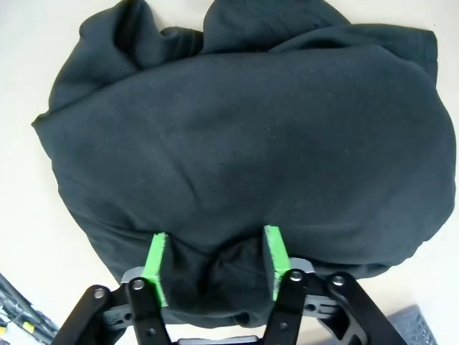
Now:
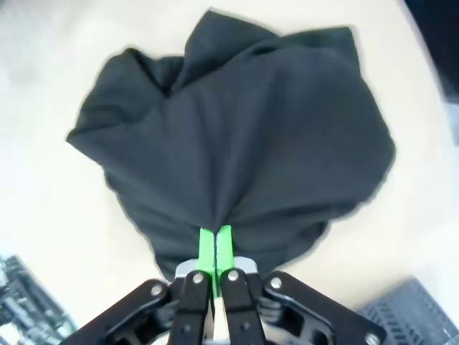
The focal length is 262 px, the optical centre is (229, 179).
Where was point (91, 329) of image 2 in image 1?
on the gripper
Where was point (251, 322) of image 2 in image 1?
on the gripper
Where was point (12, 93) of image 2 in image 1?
out of view
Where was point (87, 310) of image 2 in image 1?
[61, 311]
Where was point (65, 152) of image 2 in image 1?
[22, 149]
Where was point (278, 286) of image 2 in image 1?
on the gripper
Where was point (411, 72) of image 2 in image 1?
out of view
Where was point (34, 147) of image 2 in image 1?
out of view
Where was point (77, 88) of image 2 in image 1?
[34, 64]
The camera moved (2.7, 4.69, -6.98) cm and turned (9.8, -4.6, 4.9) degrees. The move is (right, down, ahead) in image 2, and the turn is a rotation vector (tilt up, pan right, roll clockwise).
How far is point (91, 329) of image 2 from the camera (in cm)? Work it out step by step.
Same point in image 1: it moves with the camera, so can't triangulate
Depth ~ 7.1 cm
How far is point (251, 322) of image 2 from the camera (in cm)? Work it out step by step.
Same point in image 1: it moves with the camera, so can't triangulate
Depth ~ 7.5 cm
